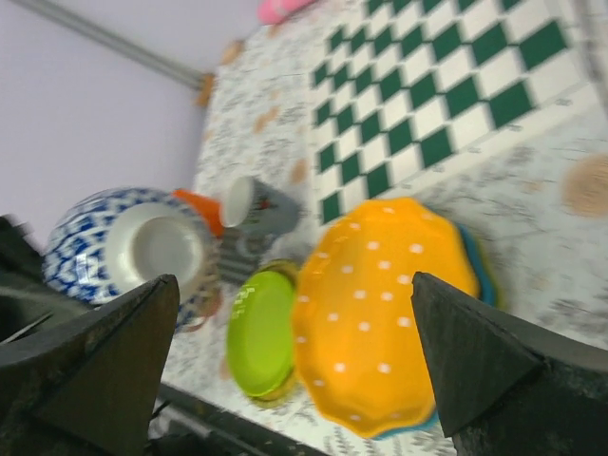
### I want to know how far point (385, 150) is from the camera.
About 45.6 centimetres from the camera.

### farther from camera: point (563, 111) than point (487, 116)?
no

### distance camera point (469, 199)
Roughly 36.0 centimetres from the viewpoint.

### Compare the depth of point (526, 409) and point (14, 325); which is closer to the camera?
It's point (526, 409).

### Find the real distance, not the image one, between point (487, 116) and point (526, 409).
I get 34.2 centimetres.

